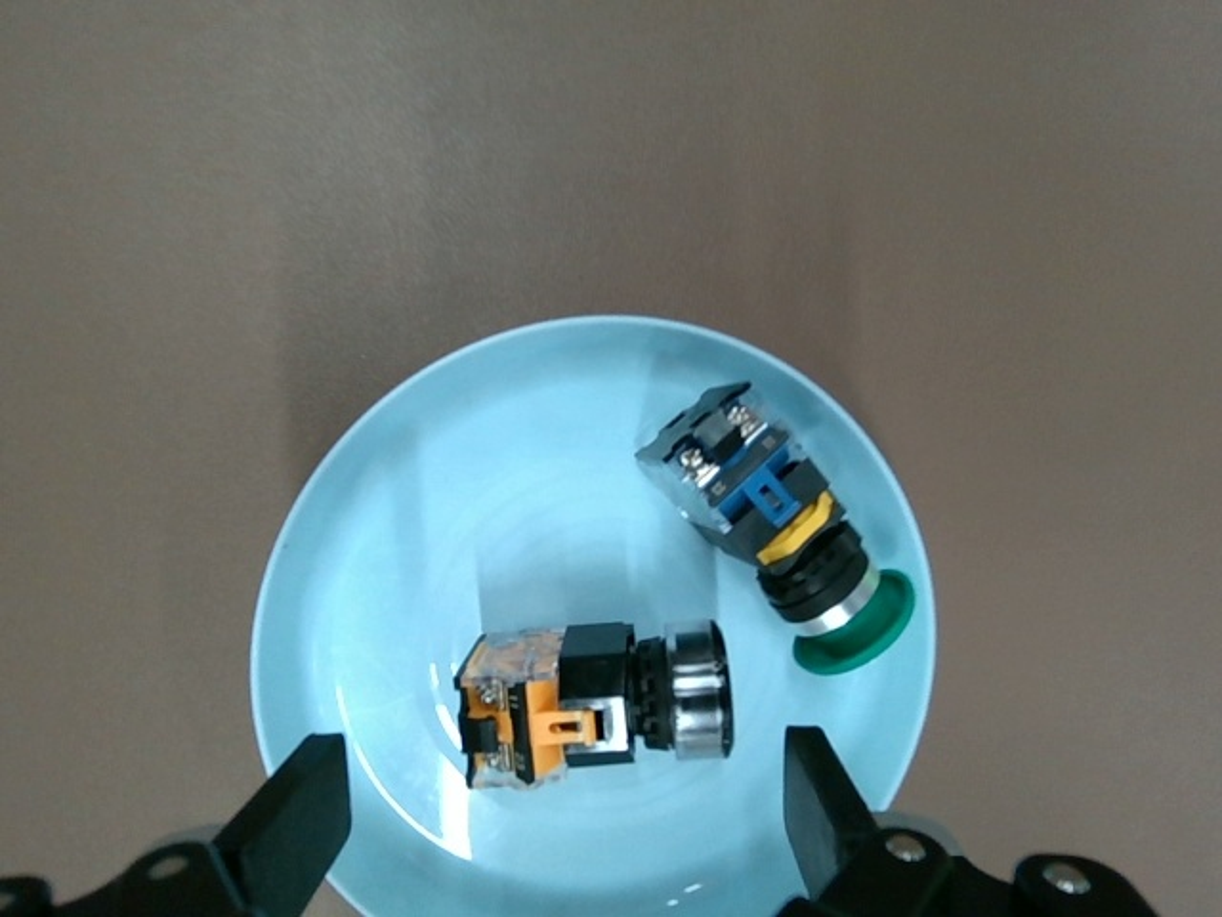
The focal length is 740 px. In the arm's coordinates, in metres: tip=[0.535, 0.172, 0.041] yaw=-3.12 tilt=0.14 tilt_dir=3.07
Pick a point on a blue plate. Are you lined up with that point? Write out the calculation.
Blue plate: pixel (485, 501)
Going straight down, the gripper lands at: (567, 724)
Error right in the picture ≈ -0.018 m
Error up in the picture ≈ 0.049 m
Picture right, in the arm's axes = (cos(yaw), sin(yaw)) = (cos(-3.12), sin(-3.12)) = (-1.000, -0.022)
Picture up, in the arm's axes = (-sin(yaw), cos(yaw)) = (0.022, -1.000)
Move = error right × picture right + error up × picture up = -0.018 × (-1.000, -0.022) + 0.049 × (0.022, -1.000) = (0.019, -0.049) m
Goal = tip + move = (0.535, 0.172) + (0.019, -0.049) = (0.554, 0.123) m
Length of the move = √(0.019² + (-0.049)²) = 0.053 m
Lined up (within 0.02 m)? 0.053 ≥ 0.02, so no
